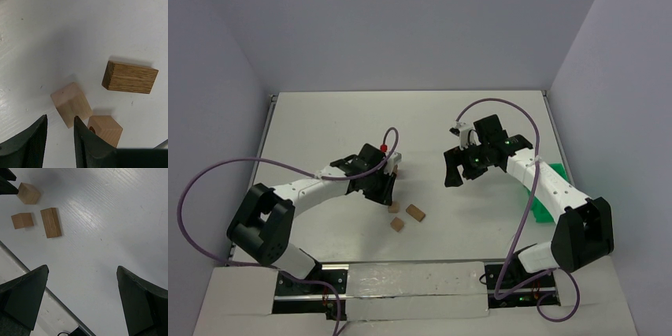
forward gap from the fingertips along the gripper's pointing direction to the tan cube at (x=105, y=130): 0.7 cm.
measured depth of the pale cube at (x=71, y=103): 14.8 cm.
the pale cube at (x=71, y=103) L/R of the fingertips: Right.
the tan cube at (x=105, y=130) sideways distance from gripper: Right: 4.9 cm.
